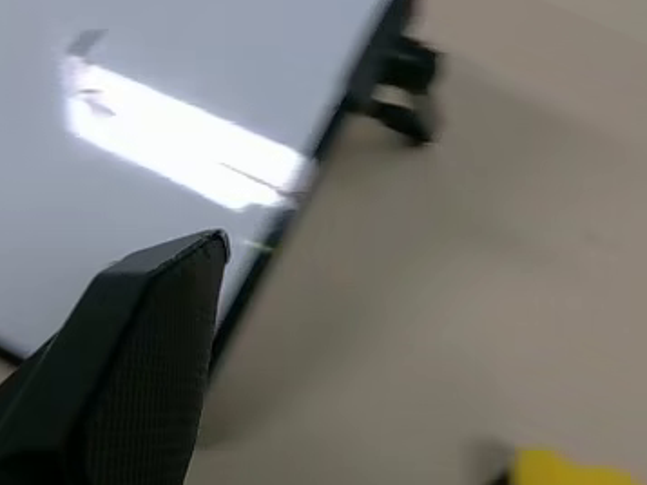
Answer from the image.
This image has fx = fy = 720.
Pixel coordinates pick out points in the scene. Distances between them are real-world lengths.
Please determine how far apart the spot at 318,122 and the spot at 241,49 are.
1.2 inches

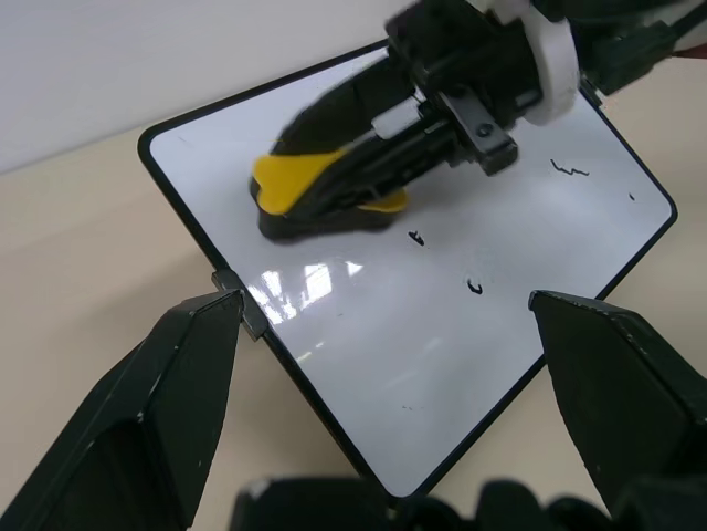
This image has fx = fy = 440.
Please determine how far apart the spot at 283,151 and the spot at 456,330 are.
4.4 inches

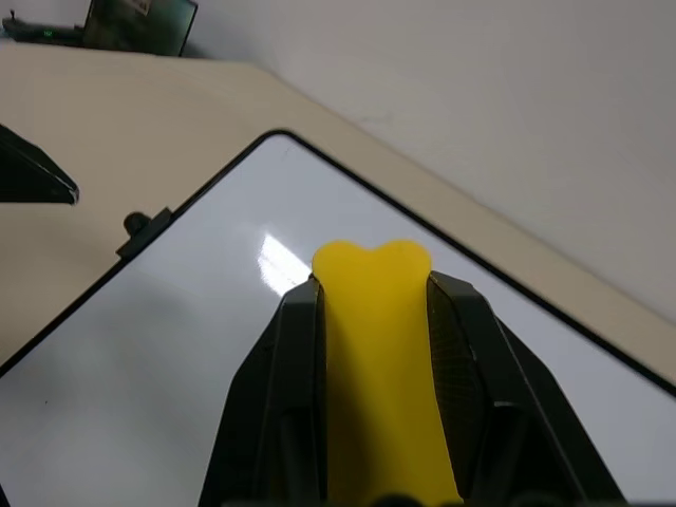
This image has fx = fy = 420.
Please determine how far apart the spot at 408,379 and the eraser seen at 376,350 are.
0.4 inches

